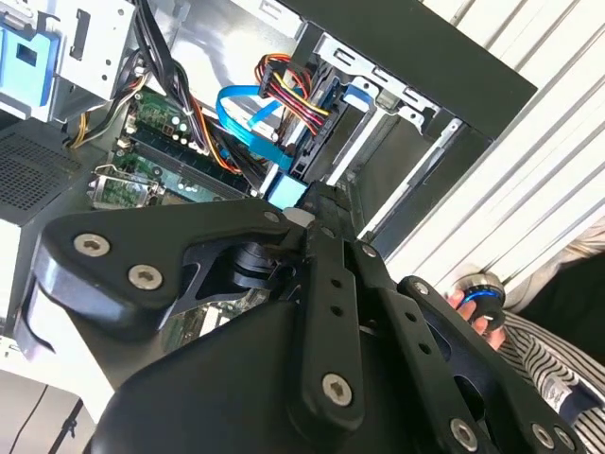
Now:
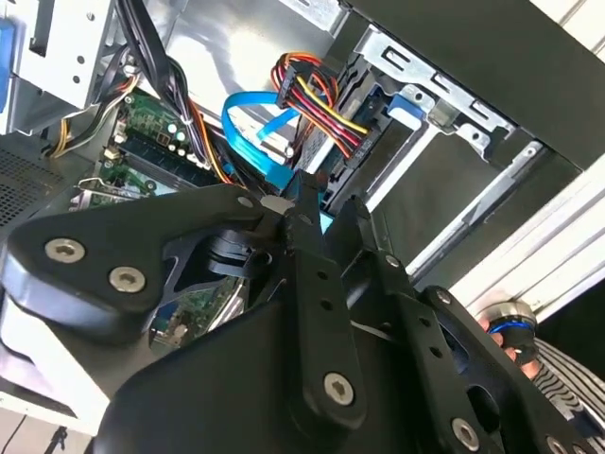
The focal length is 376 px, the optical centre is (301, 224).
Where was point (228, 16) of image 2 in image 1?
[222, 24]
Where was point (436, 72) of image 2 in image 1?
[375, 66]
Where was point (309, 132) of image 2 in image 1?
[290, 120]
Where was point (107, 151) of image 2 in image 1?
[119, 141]
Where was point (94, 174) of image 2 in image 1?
[107, 162]
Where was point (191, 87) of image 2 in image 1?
[191, 85]
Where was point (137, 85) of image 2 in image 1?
[145, 84]
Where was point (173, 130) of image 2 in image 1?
[176, 121]
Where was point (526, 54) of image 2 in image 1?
[439, 52]
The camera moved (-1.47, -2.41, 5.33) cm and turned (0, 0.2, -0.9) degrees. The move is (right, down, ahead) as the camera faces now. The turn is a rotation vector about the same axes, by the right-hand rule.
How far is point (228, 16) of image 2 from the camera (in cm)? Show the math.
In image 1: (222, 24)
Lens distortion: small
Without the rotation = (222, 24) rotated by (0, -0.2, 0.9) degrees = (224, 23)
Disparity in y = 23 - 16 = 7 px, too small to triangulate
Depth ≈ 30.2 cm
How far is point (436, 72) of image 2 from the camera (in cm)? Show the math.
In image 1: (375, 66)
Lens distortion: small
Without the rotation = (375, 66) rotated by (0, -0.2, 0.9) degrees = (376, 67)
Disparity in x = 376 - 436 = -60 px
Pixels from centre = 376 - 301 = 75 px
Depth = (focal length · move right - pixels from centre · move ahead) / disparity = (376 · (-1.47) - 75 · 5.33) / (-60) = (-552.72 - 399.75) / (-60) = -952.47 / (-60) = 15.9 cm
